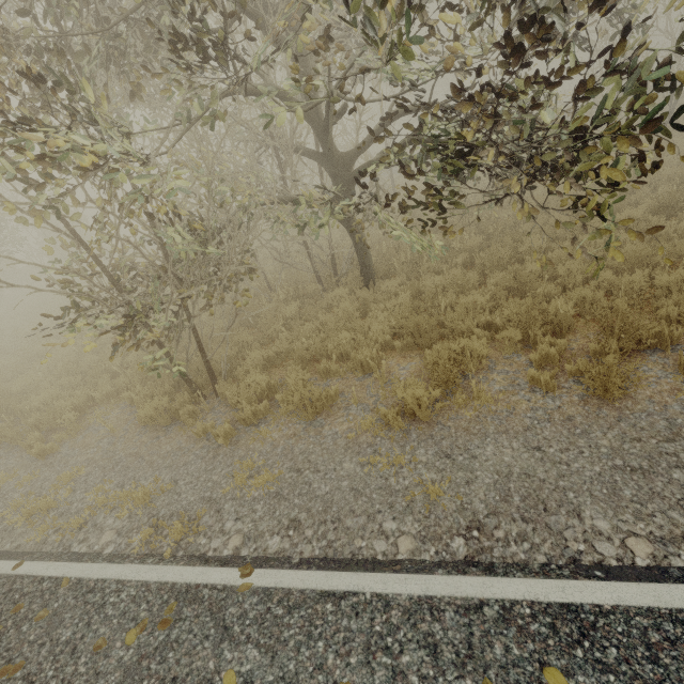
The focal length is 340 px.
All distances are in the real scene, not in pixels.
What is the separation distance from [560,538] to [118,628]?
4.36 metres

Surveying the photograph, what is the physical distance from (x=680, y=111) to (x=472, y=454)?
3785 mm

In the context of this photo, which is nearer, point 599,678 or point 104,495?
point 599,678

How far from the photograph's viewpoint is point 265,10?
20.8 feet

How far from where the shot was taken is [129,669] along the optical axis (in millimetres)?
3047

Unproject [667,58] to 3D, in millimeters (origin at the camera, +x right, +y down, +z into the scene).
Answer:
(2464, -2149, 2590)

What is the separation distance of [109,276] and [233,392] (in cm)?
289

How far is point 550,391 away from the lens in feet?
15.2

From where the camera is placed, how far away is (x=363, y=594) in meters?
3.07

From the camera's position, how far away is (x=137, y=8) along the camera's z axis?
15.5ft

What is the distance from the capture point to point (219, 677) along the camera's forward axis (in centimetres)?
282

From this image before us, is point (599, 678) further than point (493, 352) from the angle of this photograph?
No

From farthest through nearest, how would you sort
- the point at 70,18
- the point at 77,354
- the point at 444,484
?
the point at 77,354
the point at 70,18
the point at 444,484

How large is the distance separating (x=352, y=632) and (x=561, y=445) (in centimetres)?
294

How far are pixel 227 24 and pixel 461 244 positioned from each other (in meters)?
6.66

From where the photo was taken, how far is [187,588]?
140 inches

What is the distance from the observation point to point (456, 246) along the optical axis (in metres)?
9.25

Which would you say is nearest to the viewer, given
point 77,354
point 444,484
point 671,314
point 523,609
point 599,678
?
point 599,678

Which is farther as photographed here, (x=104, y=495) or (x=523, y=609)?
(x=104, y=495)

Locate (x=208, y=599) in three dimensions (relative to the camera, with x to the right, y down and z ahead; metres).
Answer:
(-1.33, 2.56, 3.41)

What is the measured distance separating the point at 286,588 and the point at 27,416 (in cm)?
867

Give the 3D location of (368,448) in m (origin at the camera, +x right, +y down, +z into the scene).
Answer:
(0.36, 1.46, 4.68)

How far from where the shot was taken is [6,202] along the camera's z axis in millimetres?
3877
